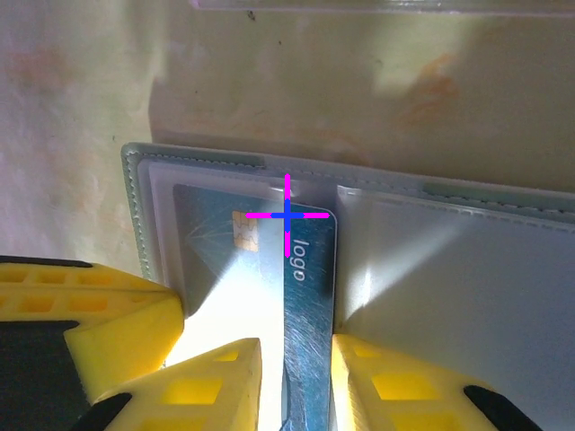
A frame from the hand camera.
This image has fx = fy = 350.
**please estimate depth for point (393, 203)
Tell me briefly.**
About 0.080 m.

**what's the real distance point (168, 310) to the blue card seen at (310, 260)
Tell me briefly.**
Around 0.054 m, point to point.

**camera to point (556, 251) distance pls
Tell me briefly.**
Estimated at 0.065 m.

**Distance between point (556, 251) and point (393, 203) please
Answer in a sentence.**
I'd say 0.032 m.

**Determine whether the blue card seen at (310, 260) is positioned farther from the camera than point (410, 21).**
yep

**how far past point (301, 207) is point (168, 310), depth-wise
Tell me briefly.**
Roughly 0.024 m farther from the camera.

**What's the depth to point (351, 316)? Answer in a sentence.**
It's about 0.095 m away.

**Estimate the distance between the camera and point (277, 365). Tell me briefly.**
Roughly 0.113 m.

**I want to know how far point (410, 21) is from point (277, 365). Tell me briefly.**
0.102 m or so.

